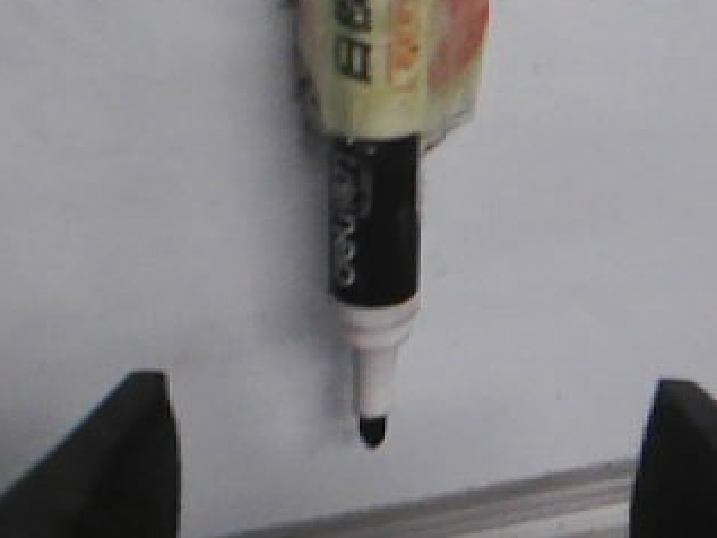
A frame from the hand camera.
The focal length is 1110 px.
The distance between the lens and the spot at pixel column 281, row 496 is 8.4 inches.
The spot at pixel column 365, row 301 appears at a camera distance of 6.7 inches.
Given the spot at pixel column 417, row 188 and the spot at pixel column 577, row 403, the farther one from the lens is the spot at pixel column 577, row 403.
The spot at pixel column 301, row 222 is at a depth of 7.5 inches.
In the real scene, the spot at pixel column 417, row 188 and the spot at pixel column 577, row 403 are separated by 2.6 inches, point to point.
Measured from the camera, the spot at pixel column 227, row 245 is 7.5 inches away.
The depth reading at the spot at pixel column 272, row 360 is 7.9 inches.
